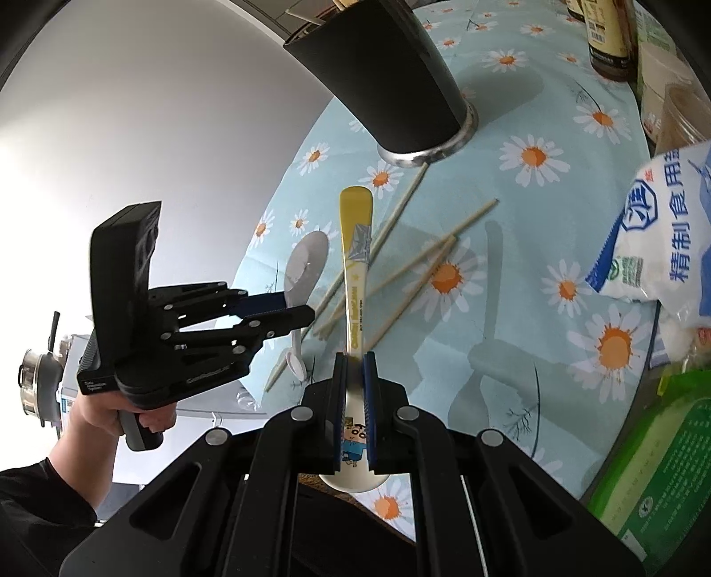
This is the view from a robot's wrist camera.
Query: From the camera, how far is point (447,164)? Answer in a sentence.
Result: The distance between the lens and point (447,164) is 219 mm.
Query: Could you tell me how far apart point (486,107) and point (447,164) really are? Answer in a sentence.
Result: Measured point to point, point (486,107) and point (447,164) are 90 mm apart.
Query: Can you tell how far point (534,227) is from the camera? Answer in a sentence.
Result: The distance from the camera to point (534,227) is 160 mm.
Query: Need to know the nearer one: point (494,258) or point (245,200). Answer in a sentence.
Result: Looking at point (494,258) and point (245,200), what sits nearer the lens is point (494,258).
